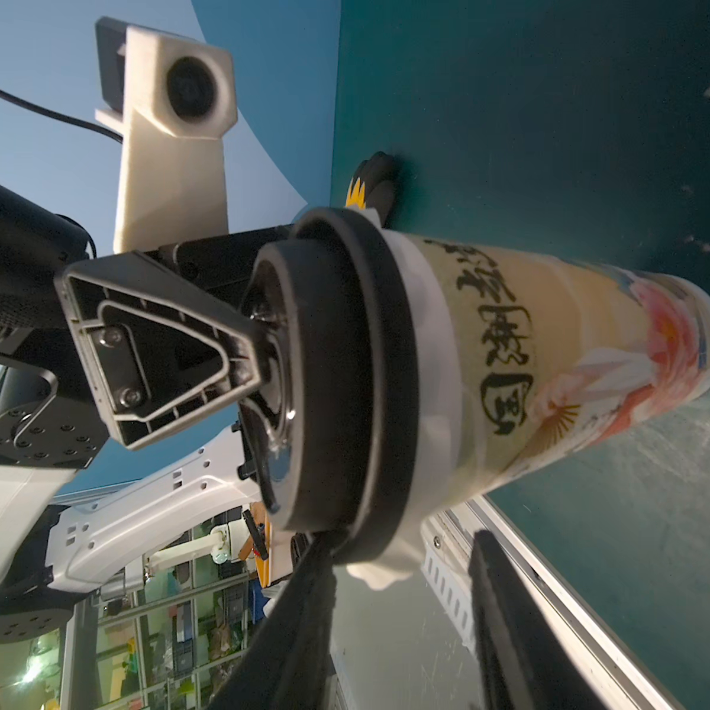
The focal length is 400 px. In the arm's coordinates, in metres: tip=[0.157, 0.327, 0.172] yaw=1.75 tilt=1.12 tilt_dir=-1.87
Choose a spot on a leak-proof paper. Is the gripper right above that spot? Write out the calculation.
Leak-proof paper: at (442, 368)
Going straight down, the gripper lands at: (393, 570)
Gap right in the picture ≈ 0.010 m
Gap up in the picture ≈ 0.046 m
Picture right, in the arm's axes = (cos(yaw), sin(yaw)) = (cos(1.75), sin(1.75)) = (-0.178, 0.984)
Picture up, in the arm's axes = (-sin(yaw), cos(yaw)) = (-0.984, -0.178)
Move = gap right · picture right + gap up · picture up = 0.010 · (-0.178, 0.984) + 0.046 · (-0.984, -0.178) = (-0.047, 0.002) m
Goal = tip + move = (0.157, 0.327) + (-0.047, 0.002) = (0.110, 0.329) m
Length of the move = √((-0.047)² + 0.002²) = 0.047 m
Lined up (within 0.02 m)? 0.047 ≥ 0.02, so no
